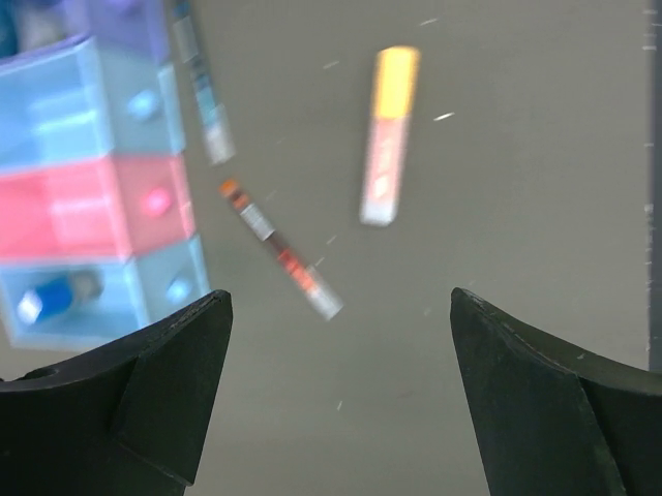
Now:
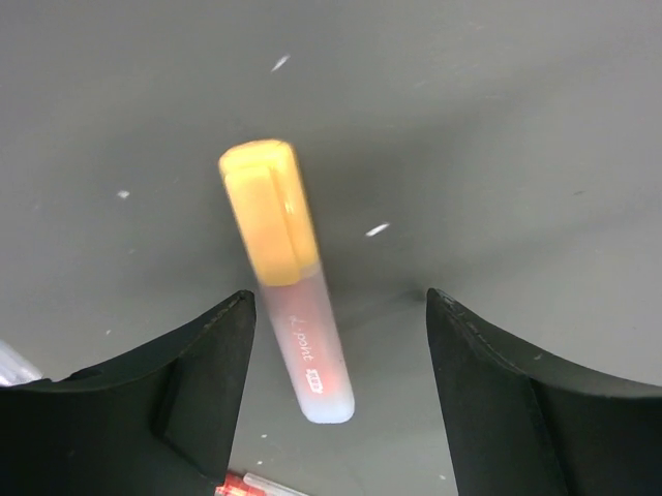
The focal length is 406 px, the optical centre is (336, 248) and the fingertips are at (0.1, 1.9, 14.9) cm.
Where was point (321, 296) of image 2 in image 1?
[404, 131]
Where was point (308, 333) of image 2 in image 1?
[389, 149]
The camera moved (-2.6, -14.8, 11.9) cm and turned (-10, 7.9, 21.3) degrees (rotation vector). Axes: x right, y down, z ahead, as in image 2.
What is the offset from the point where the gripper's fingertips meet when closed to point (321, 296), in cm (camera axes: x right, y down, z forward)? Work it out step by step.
In image 1: (404, 131)
Lens distortion: small
Corrected for the turn = (404, 131) rotated by (10, -7.9, -21.3) degrees = (288, 44)
Disparity in y = 44 - 296 = -252 px
Pixels from centre = 44 - 248 = -204 px
Depth = (focal length * move down - pixels from centre * move ahead) / disparity = (406 * (-14.8) - (-204) * 11.9) / (-252) = (-6008.8 - (-2427.6)) / (-252) = -3581.2 / (-252) = 14.2 cm
Right of the camera = (x - centre x) * depth / focal length = (321 - 336) * 14.2 / 406 = -0.5 cm
Down from the camera = (y - centre y) * depth / focal length = (296 - 248) * 14.2 / 406 = 1.7 cm
Offset = (right, down, depth) - fingertips = (-0.5, 1.7, 14.2) - (0.1, 1.9, 14.9) = (-0.6, -0.2, -0.7) cm
Would closing now pinch that exact spot? yes
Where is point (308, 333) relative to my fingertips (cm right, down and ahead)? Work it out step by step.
In image 1: (389, 149)
Lens distortion: small
Corrected for the turn = (389, 149) rotated by (10, -7.9, -21.3) degrees = (280, 69)
Disparity in y = 69 - 333 = -264 px
Pixels from centre = 69 - 248 = -179 px
Depth = (focal length * move down - pixels from centre * move ahead) / disparity = (406 * (-14.8) - (-179) * 11.9) / (-264) = (-6008.8 - (-2130.1)) / (-264) = -3878.7 / (-264) = 14.7 cm
Right of the camera = (x - centre x) * depth / focal length = (308 - 336) * 14.7 / 406 = -1.0 cm
Down from the camera = (y - centre y) * depth / focal length = (333 - 248) * 14.7 / 406 = 3.1 cm
Offset = (right, down, depth) - fingertips = (-1.0, 3.1, 14.7) - (0.1, 1.9, 14.9) = (-1.1, 1.2, -0.2) cm
Would closing now pinch that exact spot? yes
